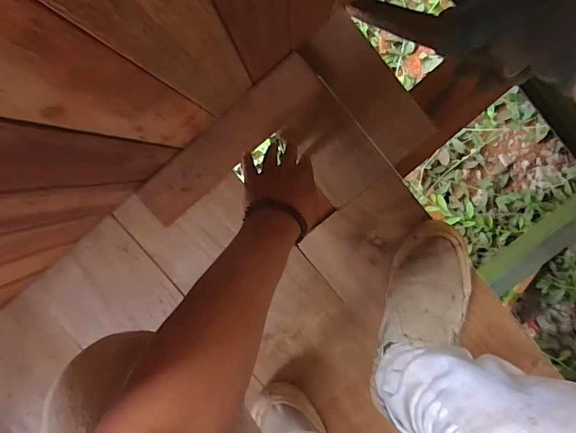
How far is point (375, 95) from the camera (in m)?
0.560
